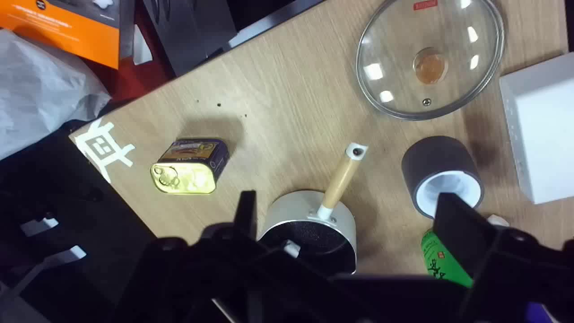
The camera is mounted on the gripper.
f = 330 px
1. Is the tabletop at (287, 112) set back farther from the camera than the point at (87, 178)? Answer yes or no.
no
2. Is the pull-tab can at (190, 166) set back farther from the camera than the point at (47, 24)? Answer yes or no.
no
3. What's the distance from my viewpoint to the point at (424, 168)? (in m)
Around 0.440 m.
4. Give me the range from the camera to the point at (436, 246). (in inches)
Roughly 21.3 in from the viewpoint.
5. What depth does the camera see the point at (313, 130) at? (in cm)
The depth is 50.0 cm.
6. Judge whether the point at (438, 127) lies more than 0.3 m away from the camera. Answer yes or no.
yes
